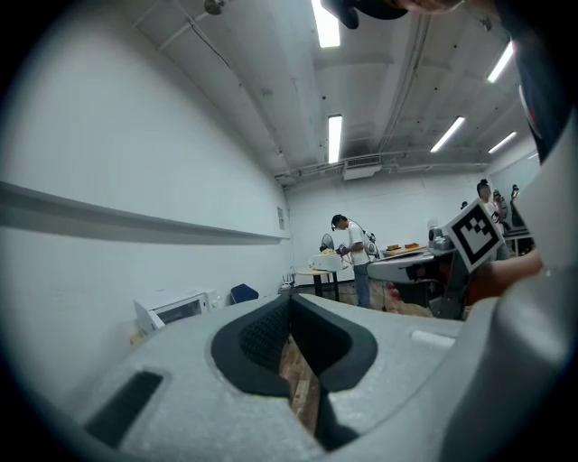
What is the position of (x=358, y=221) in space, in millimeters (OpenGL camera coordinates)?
(2015, 203, -3684)

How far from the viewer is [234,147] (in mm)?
1739

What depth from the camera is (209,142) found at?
1.25 metres

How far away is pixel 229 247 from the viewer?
64.41 inches

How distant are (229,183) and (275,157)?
1.59 meters

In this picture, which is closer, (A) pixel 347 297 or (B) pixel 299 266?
(A) pixel 347 297

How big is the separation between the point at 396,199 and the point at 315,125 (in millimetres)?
3241

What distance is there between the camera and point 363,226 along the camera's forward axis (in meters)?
3.63

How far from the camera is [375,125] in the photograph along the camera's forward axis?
2.21 meters

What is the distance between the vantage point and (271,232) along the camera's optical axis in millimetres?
2663

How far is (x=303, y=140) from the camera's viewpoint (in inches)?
100.09

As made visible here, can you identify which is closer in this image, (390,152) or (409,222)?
(390,152)

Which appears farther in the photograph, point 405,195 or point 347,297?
point 405,195

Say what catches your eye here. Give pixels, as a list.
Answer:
- microwave (176, 309)

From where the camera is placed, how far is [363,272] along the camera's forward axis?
174.8 centimetres

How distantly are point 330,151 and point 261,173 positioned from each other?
1.42m

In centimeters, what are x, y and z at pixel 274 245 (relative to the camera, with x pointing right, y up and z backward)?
(-31.8, -39.3, -305.1)

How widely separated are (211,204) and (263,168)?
1.87 m
